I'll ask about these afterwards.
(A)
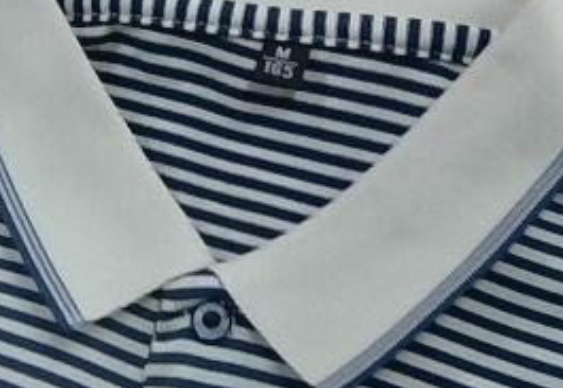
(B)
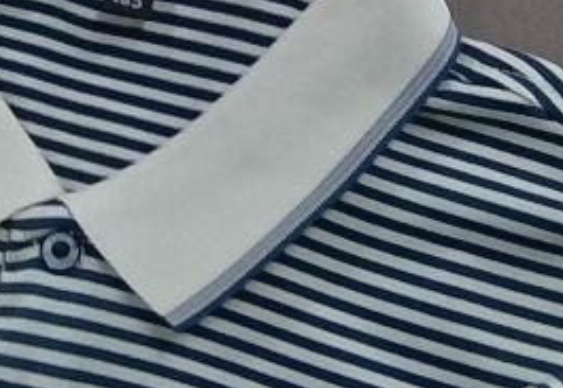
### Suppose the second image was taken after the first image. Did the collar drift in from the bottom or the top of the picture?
The bottom.

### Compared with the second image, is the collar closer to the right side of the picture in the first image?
Yes.

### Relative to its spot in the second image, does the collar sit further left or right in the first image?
Right.

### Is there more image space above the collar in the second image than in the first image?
No.

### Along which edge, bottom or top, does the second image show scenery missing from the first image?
Bottom.

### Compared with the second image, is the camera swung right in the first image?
No.

